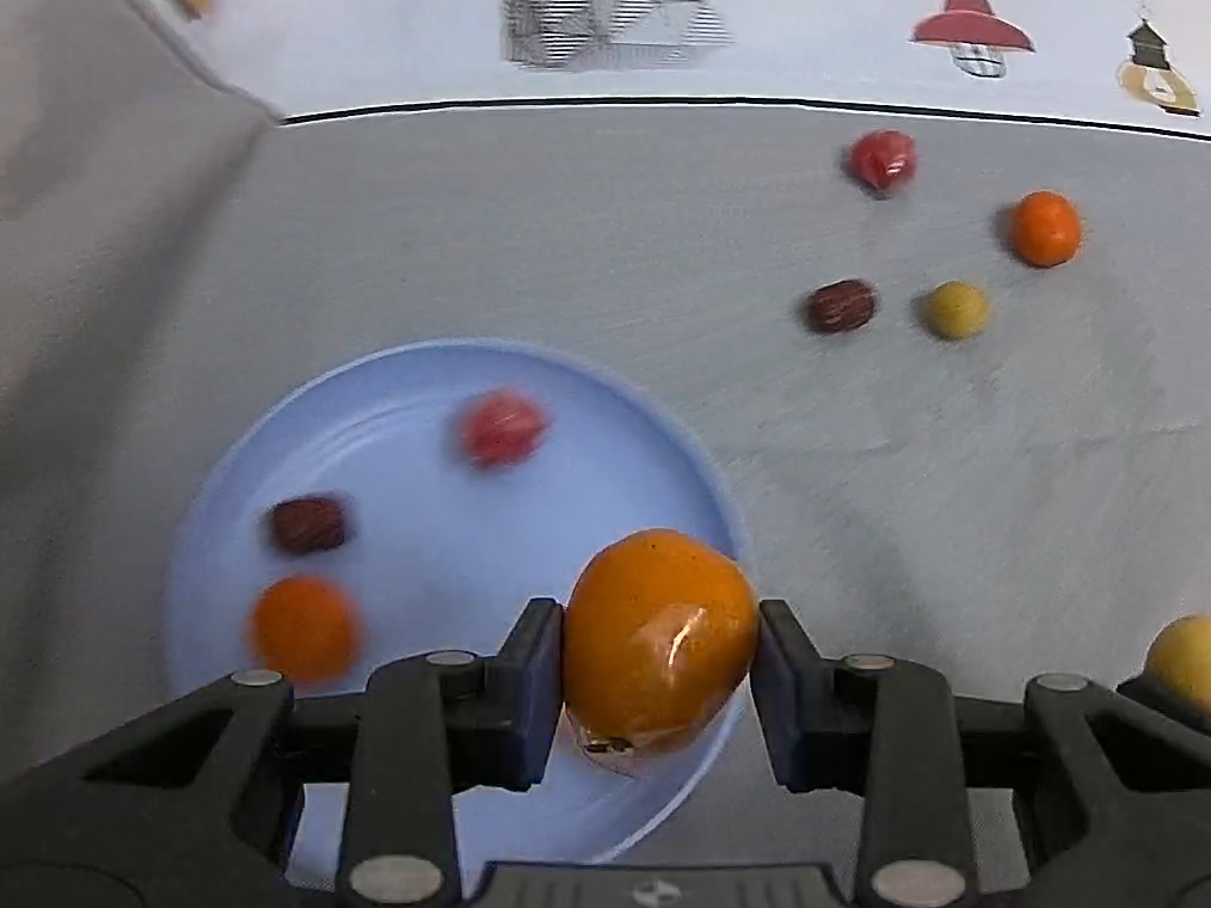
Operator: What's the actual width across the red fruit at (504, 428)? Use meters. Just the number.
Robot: 0.032
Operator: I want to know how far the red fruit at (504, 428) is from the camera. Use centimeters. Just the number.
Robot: 31.2
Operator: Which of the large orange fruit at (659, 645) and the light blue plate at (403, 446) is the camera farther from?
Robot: light blue plate
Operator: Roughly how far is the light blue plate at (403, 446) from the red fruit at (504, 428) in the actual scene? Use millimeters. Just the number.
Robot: 45
